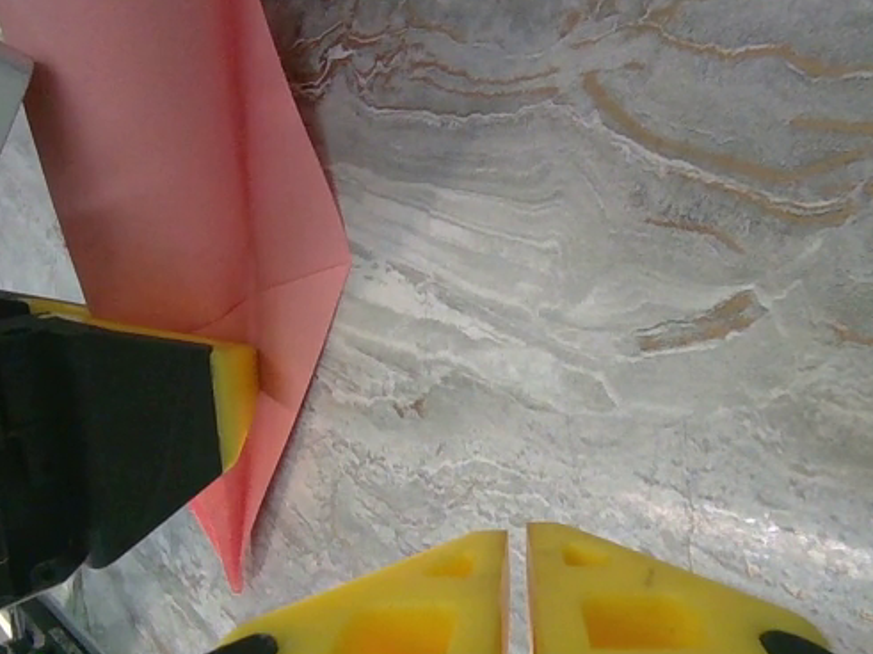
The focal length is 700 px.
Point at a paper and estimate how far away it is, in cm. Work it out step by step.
Position in the image: (194, 203)
Edges: (85, 293), (335, 207)
Size in the image = sqrt((335 - 85)^2 + (293 - 207)^2) = 264 px
True size ≈ 7.2 cm
Distance from the camera = focal length * true size / size in the image = 700 * 7.2 / 264 = 19.1 cm
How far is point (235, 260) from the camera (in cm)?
19.8
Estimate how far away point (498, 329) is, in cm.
15.0
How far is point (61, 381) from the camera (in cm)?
15.4
